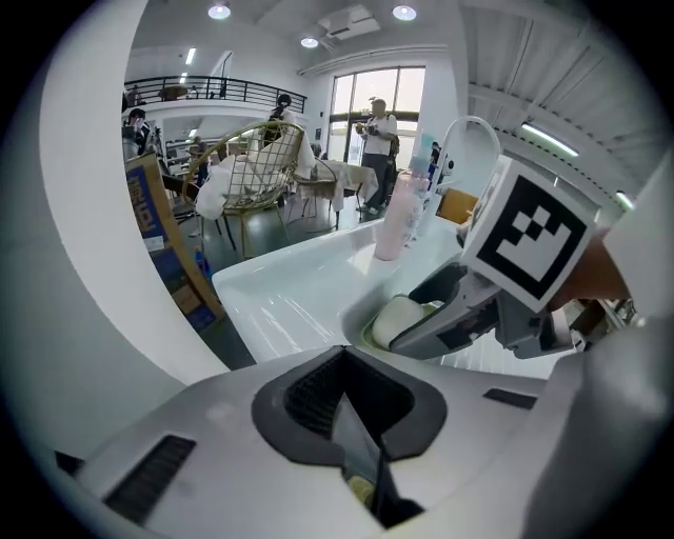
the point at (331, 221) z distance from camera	182 cm
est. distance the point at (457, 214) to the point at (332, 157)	437 cm
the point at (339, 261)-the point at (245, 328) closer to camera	the point at (245, 328)
